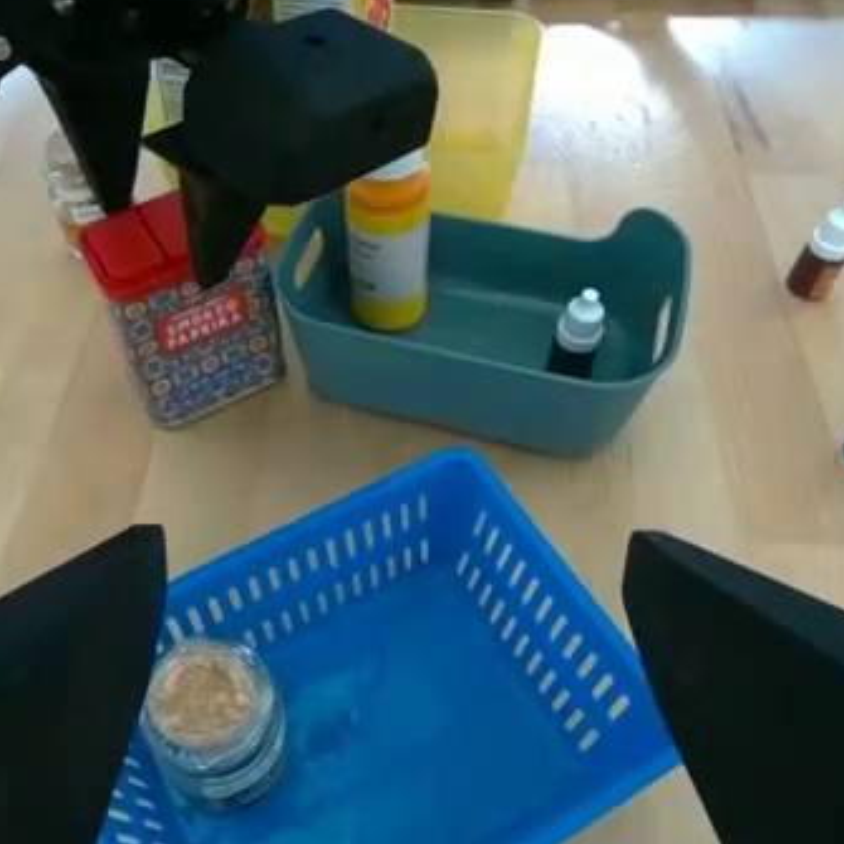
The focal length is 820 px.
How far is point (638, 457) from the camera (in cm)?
33.2
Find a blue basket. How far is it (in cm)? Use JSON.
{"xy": [474, 724], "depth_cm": 27.0}
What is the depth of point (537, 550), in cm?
24.6
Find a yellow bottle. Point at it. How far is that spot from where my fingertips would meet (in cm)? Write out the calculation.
Where the fingertips would meet: pixel (393, 563), depth: about 11.0 cm
Yellow bottle: pixel (386, 197), depth: about 32.1 cm
Ahead = object depth - fingertip depth = 32.1 - 11.0 = 21.1 cm
Right of the fingertips: about 1.7 cm
Down from the fingertips: about -10.7 cm
Distance = sqrt(ahead^2 + right^2 + down^2) = sqrt(21.1^2 + 1.7^2 + (-10.7)^2) = 23.7 cm
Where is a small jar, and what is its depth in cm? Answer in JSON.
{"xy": [212, 714], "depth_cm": 22.1}
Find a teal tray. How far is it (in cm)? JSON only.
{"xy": [452, 374], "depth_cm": 30.3}
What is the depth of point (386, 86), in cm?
19.8
